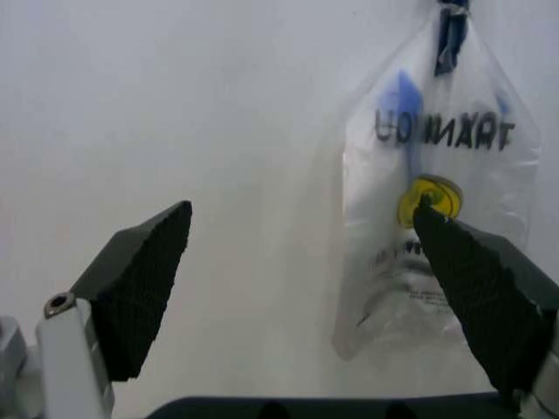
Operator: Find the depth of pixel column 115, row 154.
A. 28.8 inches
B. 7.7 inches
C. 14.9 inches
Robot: C
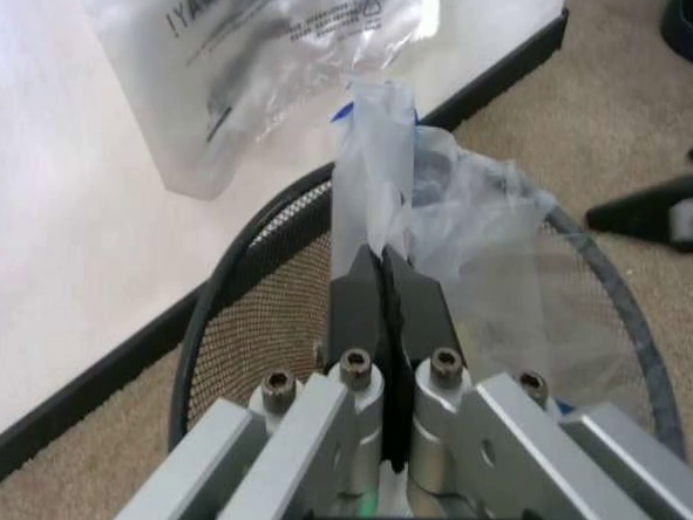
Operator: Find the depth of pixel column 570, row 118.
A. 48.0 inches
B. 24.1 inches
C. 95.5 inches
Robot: B
